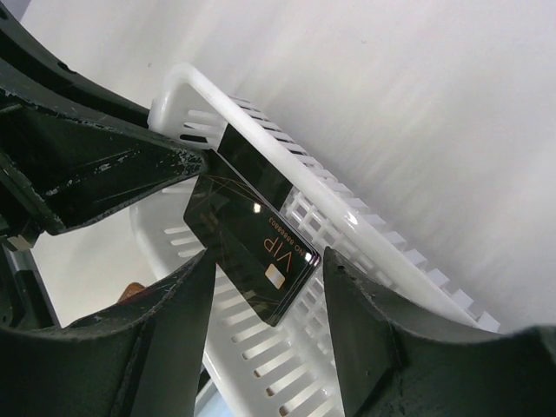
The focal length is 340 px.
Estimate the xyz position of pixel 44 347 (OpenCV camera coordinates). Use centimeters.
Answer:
(-2.8, 1.7, 4.1)

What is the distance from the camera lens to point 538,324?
0.132 m

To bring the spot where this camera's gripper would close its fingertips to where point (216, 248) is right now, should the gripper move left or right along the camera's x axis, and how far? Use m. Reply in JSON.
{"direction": "left", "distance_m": 0.031}

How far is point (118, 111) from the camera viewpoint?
176 mm

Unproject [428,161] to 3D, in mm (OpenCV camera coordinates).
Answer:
(72, -24, 163)

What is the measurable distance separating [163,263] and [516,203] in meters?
0.171

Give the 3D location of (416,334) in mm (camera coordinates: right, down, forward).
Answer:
(26, 23, 64)

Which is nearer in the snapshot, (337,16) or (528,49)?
(528,49)

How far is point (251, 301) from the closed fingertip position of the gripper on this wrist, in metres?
0.044

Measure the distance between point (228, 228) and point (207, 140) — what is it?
0.050 metres

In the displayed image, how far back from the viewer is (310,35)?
0.210 m

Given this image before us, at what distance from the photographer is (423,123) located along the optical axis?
167mm

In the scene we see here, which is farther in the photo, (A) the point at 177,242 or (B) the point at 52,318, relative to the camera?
(B) the point at 52,318

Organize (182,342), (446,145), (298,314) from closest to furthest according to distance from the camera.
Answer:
(182,342), (446,145), (298,314)

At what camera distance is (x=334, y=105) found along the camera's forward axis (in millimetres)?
193

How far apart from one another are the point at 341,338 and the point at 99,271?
0.235m

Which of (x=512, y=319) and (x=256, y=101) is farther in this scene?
(x=256, y=101)

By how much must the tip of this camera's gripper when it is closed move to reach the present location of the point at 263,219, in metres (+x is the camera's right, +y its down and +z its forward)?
(-0.003, -0.016, 0.021)

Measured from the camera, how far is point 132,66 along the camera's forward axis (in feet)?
0.986

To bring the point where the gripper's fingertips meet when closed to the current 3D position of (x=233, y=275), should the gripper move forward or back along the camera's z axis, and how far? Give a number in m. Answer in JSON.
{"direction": "forward", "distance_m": 0.038}

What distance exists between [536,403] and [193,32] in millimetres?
297

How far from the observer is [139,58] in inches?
11.70

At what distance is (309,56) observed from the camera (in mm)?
207

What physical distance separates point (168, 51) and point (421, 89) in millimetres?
208

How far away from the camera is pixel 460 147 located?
15.7cm

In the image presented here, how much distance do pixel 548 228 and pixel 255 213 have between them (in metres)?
0.126

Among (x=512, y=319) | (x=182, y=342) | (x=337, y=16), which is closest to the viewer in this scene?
(x=182, y=342)
